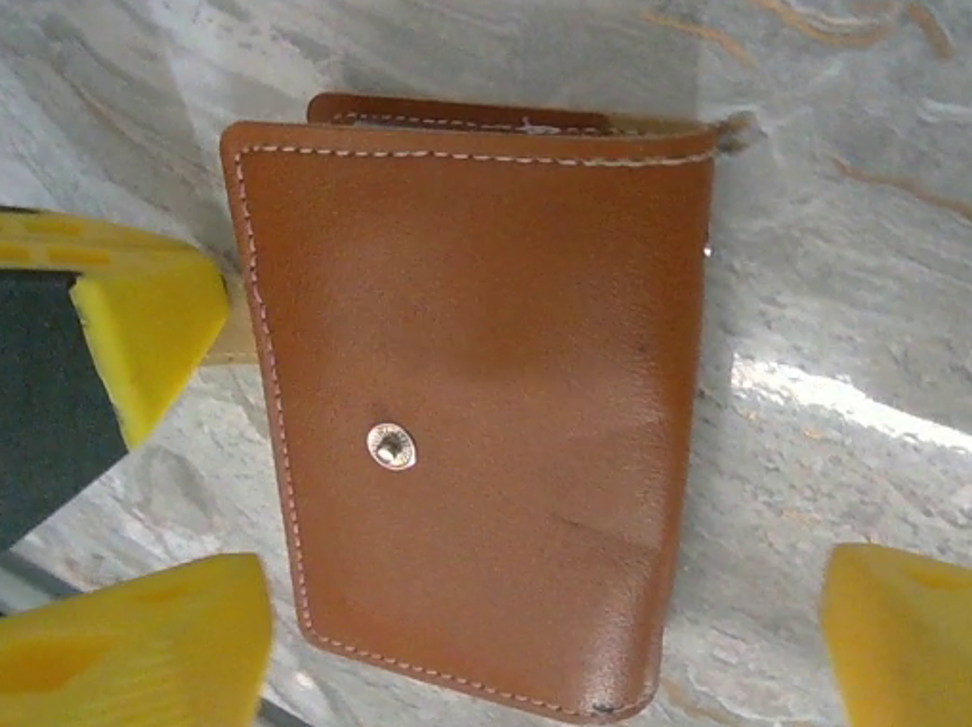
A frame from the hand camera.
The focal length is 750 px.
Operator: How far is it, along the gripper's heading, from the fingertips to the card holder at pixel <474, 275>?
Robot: 3.0 cm
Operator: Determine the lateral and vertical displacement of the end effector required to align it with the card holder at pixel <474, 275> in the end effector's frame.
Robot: left: 1.0 cm / up: 3.0 cm
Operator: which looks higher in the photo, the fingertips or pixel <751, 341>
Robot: pixel <751, 341>
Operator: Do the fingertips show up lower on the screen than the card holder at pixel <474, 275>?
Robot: yes
